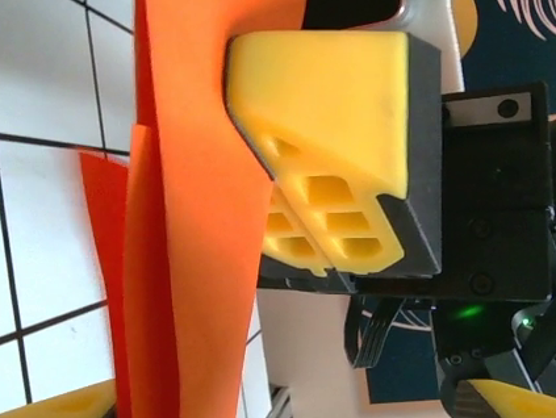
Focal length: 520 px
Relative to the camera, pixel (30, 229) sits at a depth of 281 mm.
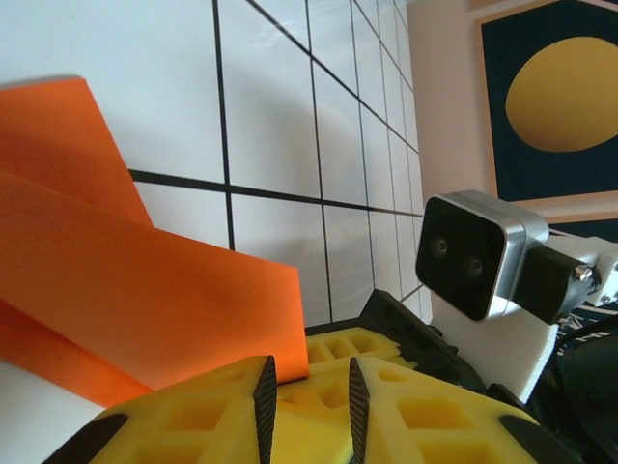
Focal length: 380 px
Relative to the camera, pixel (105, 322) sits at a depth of 97 mm.
